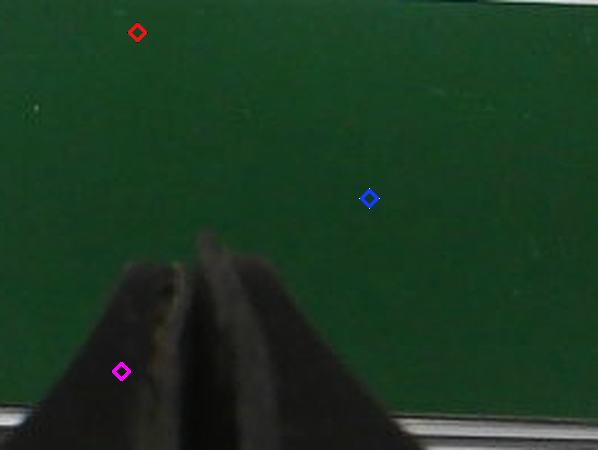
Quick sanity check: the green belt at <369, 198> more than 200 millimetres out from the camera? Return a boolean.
true
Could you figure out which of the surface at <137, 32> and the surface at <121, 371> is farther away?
the surface at <137, 32>
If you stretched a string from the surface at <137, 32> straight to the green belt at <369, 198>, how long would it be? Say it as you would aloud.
ninety-three millimetres
